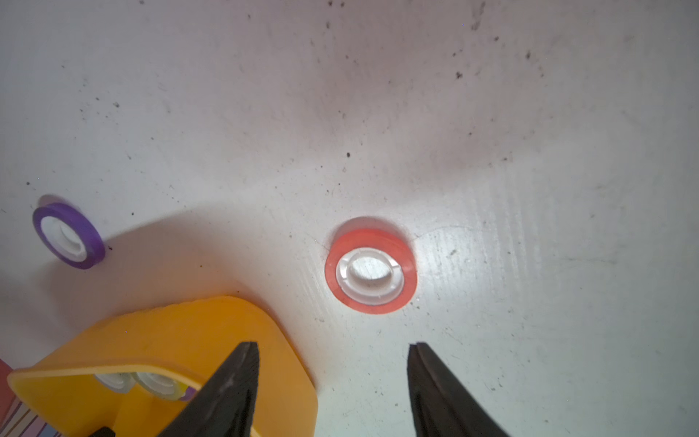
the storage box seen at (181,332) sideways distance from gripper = 10.0cm to the left
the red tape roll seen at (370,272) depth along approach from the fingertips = 5.7cm
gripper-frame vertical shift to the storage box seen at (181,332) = 4.0cm down
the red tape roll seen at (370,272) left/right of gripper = right
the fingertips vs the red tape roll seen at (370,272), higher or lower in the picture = lower
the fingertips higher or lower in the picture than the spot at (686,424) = higher
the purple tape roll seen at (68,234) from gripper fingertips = 24.9cm
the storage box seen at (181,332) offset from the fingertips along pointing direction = 4.4cm
